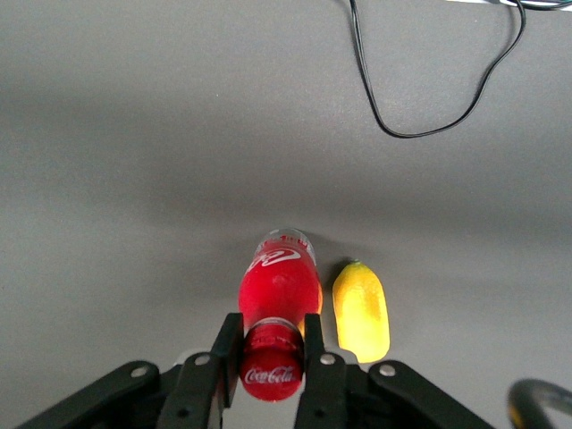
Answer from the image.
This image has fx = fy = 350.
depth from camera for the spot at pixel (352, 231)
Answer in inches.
12.3 inches

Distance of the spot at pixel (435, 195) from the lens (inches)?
12.1 inches

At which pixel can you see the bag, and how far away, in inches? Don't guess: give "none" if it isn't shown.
none

